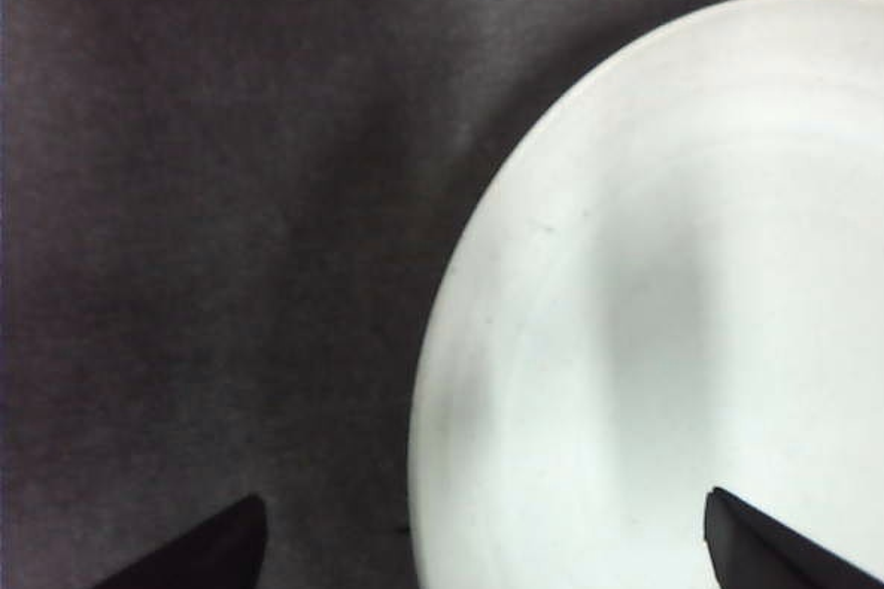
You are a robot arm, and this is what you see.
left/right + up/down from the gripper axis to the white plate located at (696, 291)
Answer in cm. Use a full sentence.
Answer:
The sideways and vertical offset from the gripper's axis to the white plate located at (696, 291) is 5.0 centimeters to the right and 2.6 centimeters up.
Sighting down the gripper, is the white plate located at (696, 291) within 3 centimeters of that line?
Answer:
no
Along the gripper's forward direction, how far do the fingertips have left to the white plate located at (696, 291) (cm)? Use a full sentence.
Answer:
In the gripper's forward direction, the gap from the tips to the white plate located at (696, 291) measures 5.5 centimeters.
